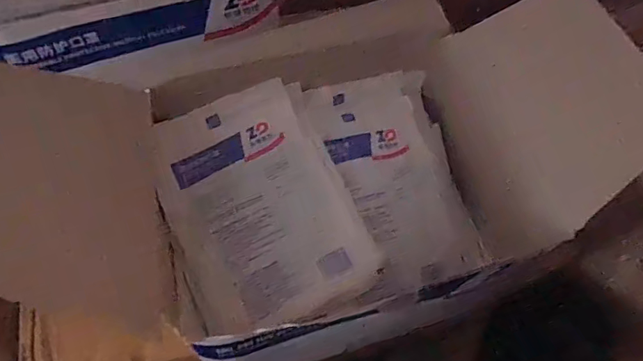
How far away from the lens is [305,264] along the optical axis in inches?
14.23

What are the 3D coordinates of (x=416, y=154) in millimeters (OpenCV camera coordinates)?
(85, -24, 430)

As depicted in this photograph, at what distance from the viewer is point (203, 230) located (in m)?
0.37

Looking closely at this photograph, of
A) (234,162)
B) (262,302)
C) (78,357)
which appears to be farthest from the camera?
(78,357)

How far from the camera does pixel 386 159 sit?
419 mm

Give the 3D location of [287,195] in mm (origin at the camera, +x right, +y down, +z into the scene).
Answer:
(-27, 12, 384)

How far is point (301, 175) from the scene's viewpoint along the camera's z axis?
0.39 m

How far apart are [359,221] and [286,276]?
0.07m

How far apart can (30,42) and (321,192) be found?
0.27 meters

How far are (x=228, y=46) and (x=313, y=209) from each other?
210 millimetres

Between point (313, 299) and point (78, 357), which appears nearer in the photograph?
point (313, 299)

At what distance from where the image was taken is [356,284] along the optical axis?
0.36 metres

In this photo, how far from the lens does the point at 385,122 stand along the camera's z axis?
43.8 cm

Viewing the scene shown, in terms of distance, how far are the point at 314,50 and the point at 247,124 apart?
14.2 centimetres

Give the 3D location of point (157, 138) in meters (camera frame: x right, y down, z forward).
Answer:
(-0.131, -0.033, 0.383)

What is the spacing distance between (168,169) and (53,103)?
0.18 metres

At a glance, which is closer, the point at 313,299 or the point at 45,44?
the point at 313,299

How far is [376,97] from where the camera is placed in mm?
445

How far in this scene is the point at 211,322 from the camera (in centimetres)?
35.0

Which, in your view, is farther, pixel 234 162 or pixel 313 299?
pixel 234 162

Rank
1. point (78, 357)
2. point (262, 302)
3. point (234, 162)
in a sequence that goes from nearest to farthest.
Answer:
1. point (262, 302)
2. point (234, 162)
3. point (78, 357)

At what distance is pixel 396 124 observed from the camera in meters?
0.44
